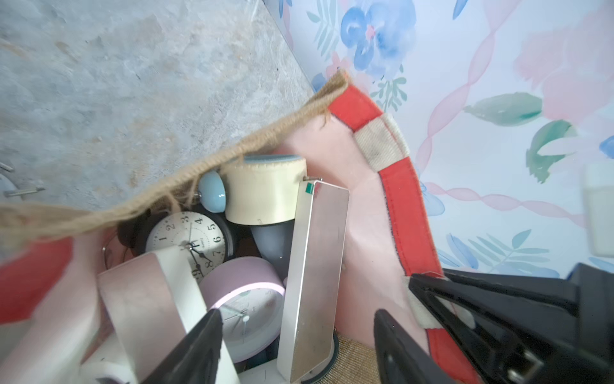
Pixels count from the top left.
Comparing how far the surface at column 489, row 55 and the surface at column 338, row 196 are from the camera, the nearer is the surface at column 338, row 196.
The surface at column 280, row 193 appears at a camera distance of 0.192 meters.
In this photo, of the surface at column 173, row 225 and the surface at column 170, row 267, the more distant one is the surface at column 173, row 225.
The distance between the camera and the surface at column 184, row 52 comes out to 0.353 meters.
